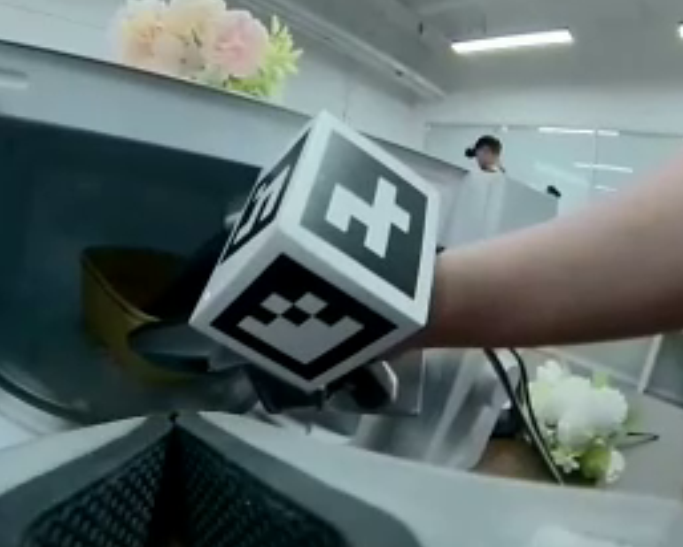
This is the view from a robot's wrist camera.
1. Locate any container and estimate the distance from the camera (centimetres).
(x=97, y=301), 27.8 centimeters
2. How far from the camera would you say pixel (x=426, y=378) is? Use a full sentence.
Judging by eye, pixel (x=426, y=378) is 31.8 centimeters from the camera.
